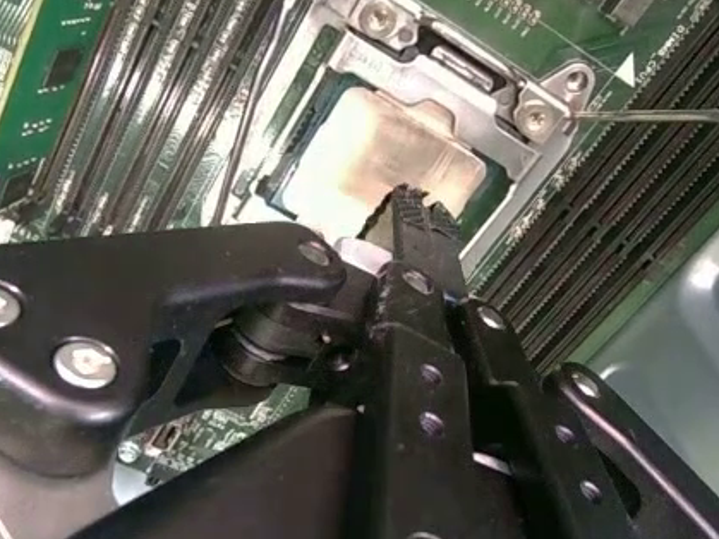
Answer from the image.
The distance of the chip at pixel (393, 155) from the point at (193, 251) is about 8.8 cm.
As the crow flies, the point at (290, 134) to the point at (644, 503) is 11.7 cm.
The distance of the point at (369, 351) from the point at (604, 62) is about 11.2 cm.
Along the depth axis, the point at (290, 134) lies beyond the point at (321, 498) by 10.2 cm.
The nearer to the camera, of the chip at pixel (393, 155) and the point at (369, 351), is the point at (369, 351).
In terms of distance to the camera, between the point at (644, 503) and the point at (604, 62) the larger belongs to the point at (604, 62).
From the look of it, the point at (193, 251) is 9.6 cm from the camera.
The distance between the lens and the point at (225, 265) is 9.7 cm.
